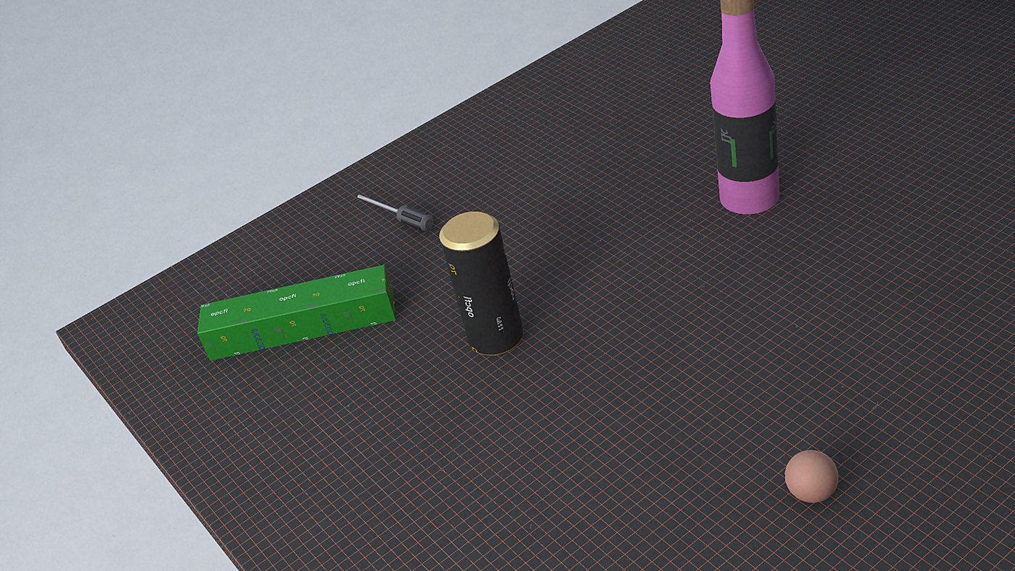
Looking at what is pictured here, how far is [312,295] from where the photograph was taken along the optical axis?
3.839 feet

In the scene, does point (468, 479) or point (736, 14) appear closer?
point (468, 479)

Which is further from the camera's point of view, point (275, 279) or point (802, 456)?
point (275, 279)

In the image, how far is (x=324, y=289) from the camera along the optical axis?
3.850ft

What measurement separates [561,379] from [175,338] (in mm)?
413

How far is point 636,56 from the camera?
148.0 cm

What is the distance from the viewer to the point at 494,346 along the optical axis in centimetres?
110.0

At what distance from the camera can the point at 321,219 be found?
133.4 centimetres

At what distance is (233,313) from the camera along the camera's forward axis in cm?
117.1

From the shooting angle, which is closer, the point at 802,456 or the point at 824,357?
the point at 802,456

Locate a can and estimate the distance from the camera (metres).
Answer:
[482,282], 1.052 metres

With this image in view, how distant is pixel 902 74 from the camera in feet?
4.412

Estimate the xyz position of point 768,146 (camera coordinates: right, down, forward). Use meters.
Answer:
(0.253, -0.134, 1.160)

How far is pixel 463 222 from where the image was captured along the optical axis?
3.452 ft

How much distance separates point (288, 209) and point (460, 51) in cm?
166.9

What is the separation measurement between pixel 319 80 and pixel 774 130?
77.93 inches

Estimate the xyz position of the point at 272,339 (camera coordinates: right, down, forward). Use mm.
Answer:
(-230, 53, 1173)

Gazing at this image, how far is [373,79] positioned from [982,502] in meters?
2.237

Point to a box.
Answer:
[296,312]
